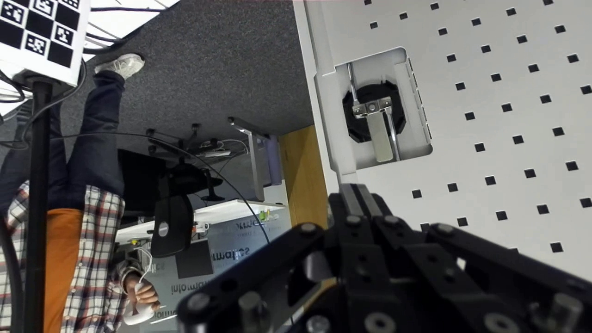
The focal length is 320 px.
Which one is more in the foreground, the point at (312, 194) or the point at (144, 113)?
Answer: The point at (144, 113)
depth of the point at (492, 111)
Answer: Roughly 1.2 ft
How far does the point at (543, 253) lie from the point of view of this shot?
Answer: Roughly 1.0 ft
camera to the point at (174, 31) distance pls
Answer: Roughly 5.4 ft
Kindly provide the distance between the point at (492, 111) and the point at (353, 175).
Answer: Roughly 0.6 ft
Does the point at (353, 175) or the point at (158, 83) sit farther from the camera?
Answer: The point at (158, 83)
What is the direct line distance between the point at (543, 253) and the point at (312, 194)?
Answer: Roughly 9.2 ft
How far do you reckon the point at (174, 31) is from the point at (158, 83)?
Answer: Roughly 1.7 ft
